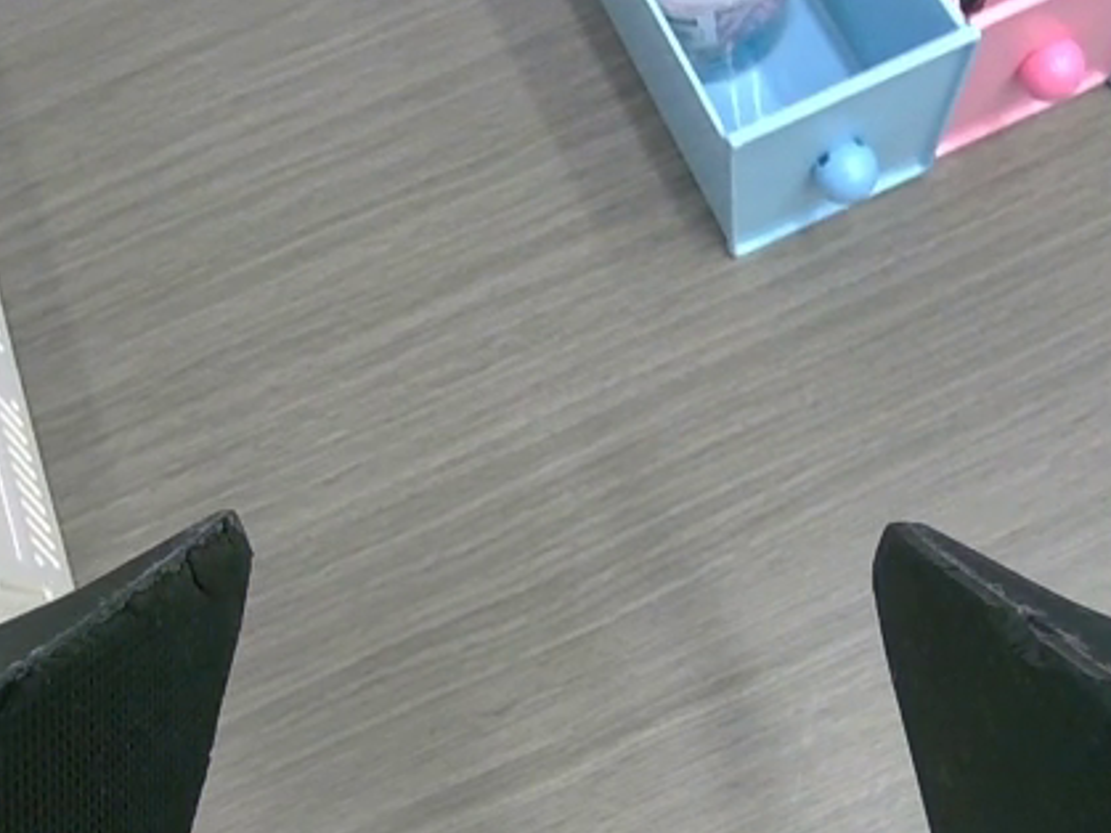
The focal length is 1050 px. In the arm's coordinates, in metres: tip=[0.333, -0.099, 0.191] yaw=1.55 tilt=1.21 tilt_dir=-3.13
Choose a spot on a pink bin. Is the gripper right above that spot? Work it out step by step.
Pink bin: at (1032, 59)
Where the gripper would land: (635, 663)
Error right in the image ≈ 0.126 m
Error up in the image ≈ 0.169 m
Image right, in the arm's axes = (cos(yaw), sin(yaw)) = (cos(1.55), sin(1.55)) = (0.021, 1.000)
Image up, in the arm's axes = (-sin(yaw), cos(yaw)) = (-1.000, 0.021)
Move = error right · image right + error up · image up = 0.126 · (0.021, 1.000) + 0.169 · (-1.000, 0.021) = (-0.166, 0.130) m
Goal = tip + move = (0.333, -0.099) + (-0.166, 0.130) = (0.167, 0.031) m
Length of the move = √((-0.166)² + 0.130²) = 0.211 m
Lined up (within 0.02 m)? 0.211 ≥ 0.02, so no
